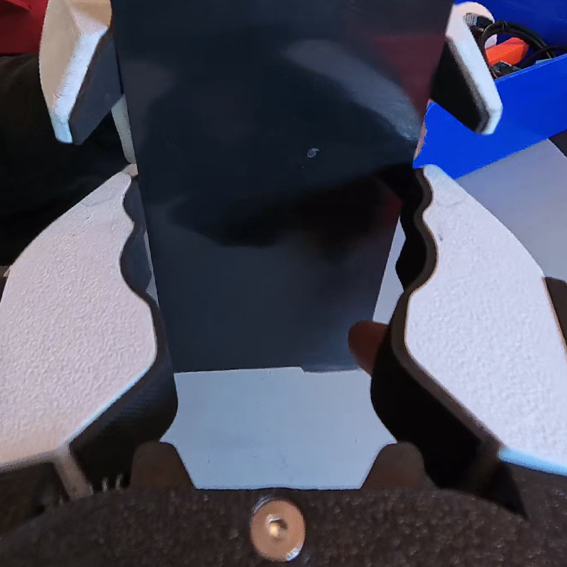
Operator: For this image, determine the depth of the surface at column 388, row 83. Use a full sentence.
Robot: The distance between the camera and the surface at column 388, row 83 comes out to 9.9 cm.
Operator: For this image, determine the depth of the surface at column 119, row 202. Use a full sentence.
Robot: The distance between the camera and the surface at column 119, row 202 comes out to 10.6 cm.
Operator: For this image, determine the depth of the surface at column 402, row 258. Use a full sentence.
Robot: The distance between the camera and the surface at column 402, row 258 comes out to 10.7 cm.
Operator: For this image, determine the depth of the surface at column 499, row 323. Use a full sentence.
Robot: The distance between the camera and the surface at column 499, row 323 comes out to 8.1 cm.
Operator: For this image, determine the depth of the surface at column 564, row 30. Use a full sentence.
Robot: The distance between the camera and the surface at column 564, row 30 comes out to 45.2 cm.
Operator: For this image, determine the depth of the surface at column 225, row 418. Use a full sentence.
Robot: The distance between the camera and the surface at column 225, row 418 comes out to 27.8 cm.
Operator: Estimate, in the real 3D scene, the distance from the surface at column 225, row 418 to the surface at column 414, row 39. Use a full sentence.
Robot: Between the surface at column 225, row 418 and the surface at column 414, row 39, the distance is 23.2 cm.
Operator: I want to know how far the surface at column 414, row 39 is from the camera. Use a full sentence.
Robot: From the viewpoint of this photo, the surface at column 414, row 39 is 9.2 cm away.
